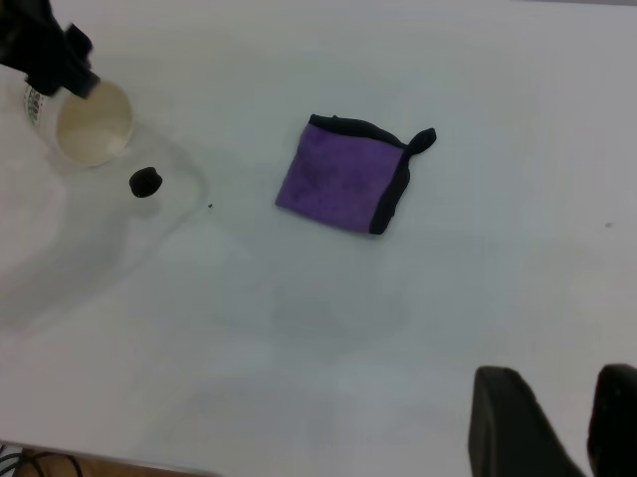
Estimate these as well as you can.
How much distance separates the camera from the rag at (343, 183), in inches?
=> Roughly 23.2 inches.
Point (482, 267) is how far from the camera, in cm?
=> Roughly 53.7 centimetres.
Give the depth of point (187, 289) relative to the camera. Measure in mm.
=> About 544 millimetres.
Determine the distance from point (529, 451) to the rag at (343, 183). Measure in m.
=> My estimate is 0.509 metres.
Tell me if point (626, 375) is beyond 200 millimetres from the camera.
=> no
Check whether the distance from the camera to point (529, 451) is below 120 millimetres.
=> yes
